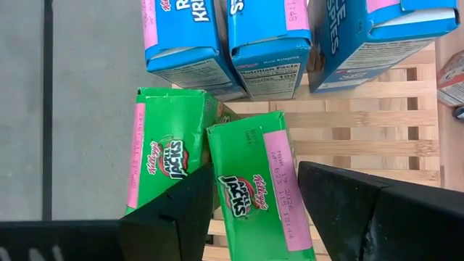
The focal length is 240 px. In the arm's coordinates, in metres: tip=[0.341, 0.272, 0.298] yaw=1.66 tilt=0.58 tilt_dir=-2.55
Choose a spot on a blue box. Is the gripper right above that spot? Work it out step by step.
Blue box: pixel (270, 33)
Where the gripper would land: (255, 173)
Gap right in the image ≈ 0.010 m
Gap up in the image ≈ 0.065 m
Image right, in the arm's axes = (cos(yaw), sin(yaw)) = (cos(1.66), sin(1.66)) = (-0.089, 0.996)
Image up, in the arm's axes = (-sin(yaw), cos(yaw)) = (-0.996, -0.089)
Move = gap right × image right + gap up × image up = 0.010 × (-0.089, 0.996) + 0.065 × (-0.996, -0.089) = (-0.066, 0.004) m
New position = tip + move = (0.341, 0.272) + (-0.066, 0.004) = (0.275, 0.276) m
Length of the move = √((-0.066)² + 0.004²) = 0.066 m
Lined up (within 0.02 m)? 0.066 ≥ 0.02, so no
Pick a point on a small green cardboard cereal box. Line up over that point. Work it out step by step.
Small green cardboard cereal box: pixel (176, 112)
Where the gripper would land: (255, 173)
Gap right in the image ≈ -0.038 m
Gap up in the image ≈ 0.031 m
Image right, in the arm's axes = (cos(yaw), sin(yaw)) = (cos(1.66), sin(1.66)) = (-0.089, 0.996)
Image up, in the arm's axes = (-sin(yaw), cos(yaw)) = (-0.996, -0.089)
Move = gap right × image right + gap up × image up = -0.038 × (-0.089, 0.996) + 0.031 × (-0.996, -0.089) = (-0.027, -0.041) m
New position = tip + move = (0.341, 0.272) + (-0.027, -0.041) = (0.314, 0.231) m
Length of the move = √((-0.027)² + (-0.041)²) = 0.049 m
Lined up already (within 0.02 m)? 0.049 ≥ 0.02, so no
